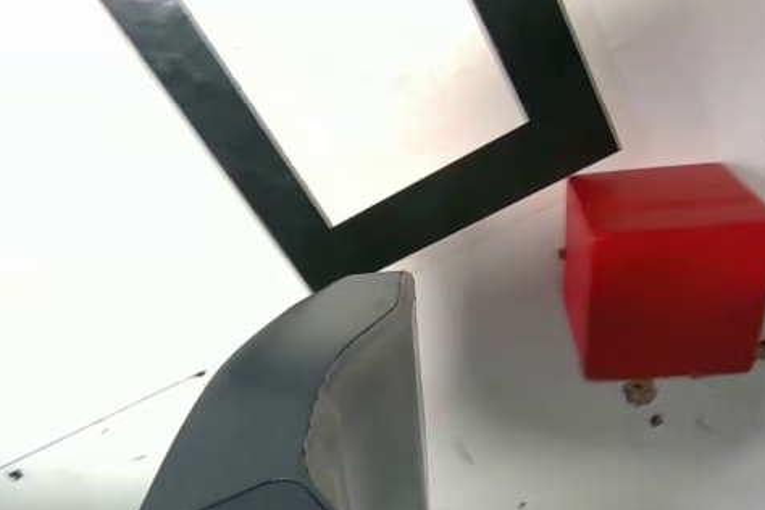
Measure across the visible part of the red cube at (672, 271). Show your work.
True size ≈ 5.4 cm
Edges: (666, 166), (679, 377)
Apparent size = sqrt((679 - 666)^2 + (377 - 166)^2) = 211 px
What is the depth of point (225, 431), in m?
0.083
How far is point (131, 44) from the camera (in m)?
0.159
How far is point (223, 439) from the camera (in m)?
0.082
